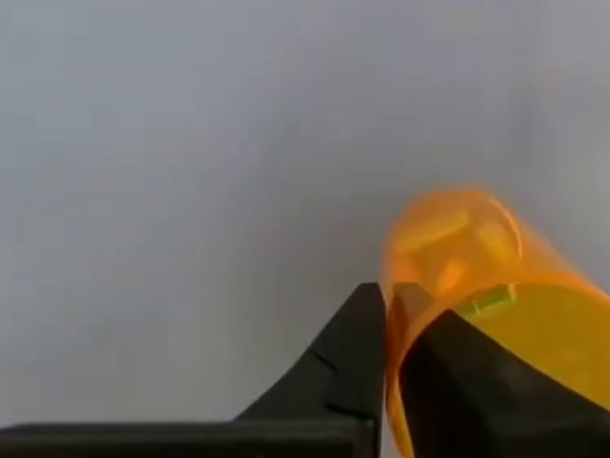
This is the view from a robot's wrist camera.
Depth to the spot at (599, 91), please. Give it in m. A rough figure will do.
0.17 meters
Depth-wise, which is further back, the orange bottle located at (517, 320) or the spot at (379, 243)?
the spot at (379, 243)
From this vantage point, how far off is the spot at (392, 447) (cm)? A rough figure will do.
15 centimeters
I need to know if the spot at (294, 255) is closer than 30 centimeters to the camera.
yes
